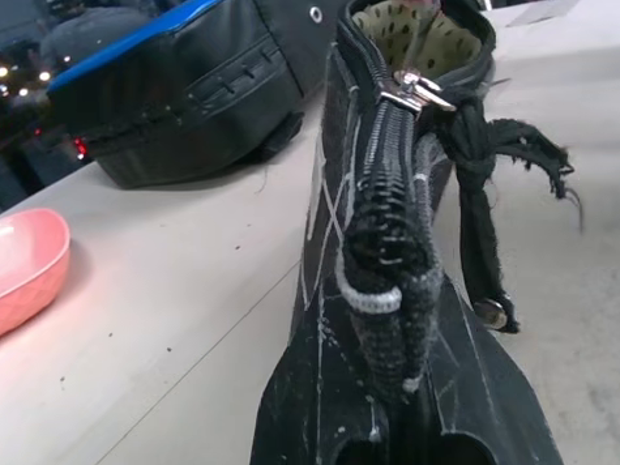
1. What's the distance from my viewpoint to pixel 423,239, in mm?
About 63mm.
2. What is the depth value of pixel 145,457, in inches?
About 7.6in.
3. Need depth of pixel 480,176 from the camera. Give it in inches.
About 4.6in.
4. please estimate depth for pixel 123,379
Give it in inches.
About 9.4in.
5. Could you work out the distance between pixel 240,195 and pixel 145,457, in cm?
About 22.7cm.
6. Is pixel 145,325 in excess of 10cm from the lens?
Yes.
